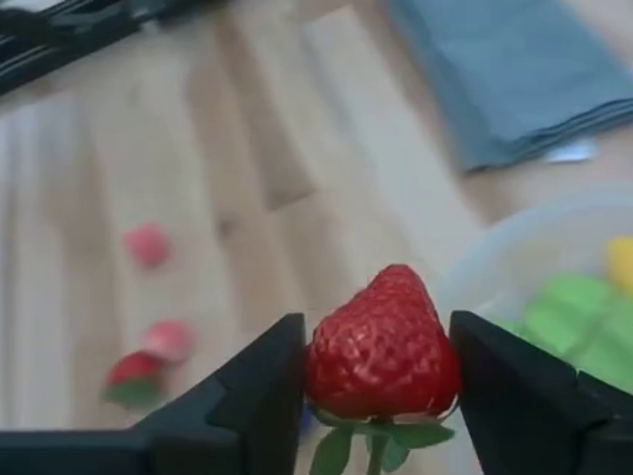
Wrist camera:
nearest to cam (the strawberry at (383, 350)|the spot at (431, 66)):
The strawberry at (383, 350)
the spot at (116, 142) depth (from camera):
44.7cm
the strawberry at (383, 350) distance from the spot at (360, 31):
39.8cm
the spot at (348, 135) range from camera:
37.8cm
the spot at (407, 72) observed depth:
39.1cm
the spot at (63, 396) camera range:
33.9cm
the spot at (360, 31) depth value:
42.7cm
